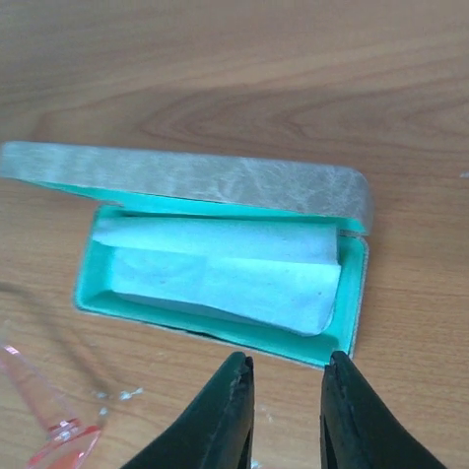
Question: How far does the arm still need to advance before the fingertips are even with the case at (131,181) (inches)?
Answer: Approx. 3 inches.

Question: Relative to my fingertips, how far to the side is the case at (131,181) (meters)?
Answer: Maybe 0.06 meters left.

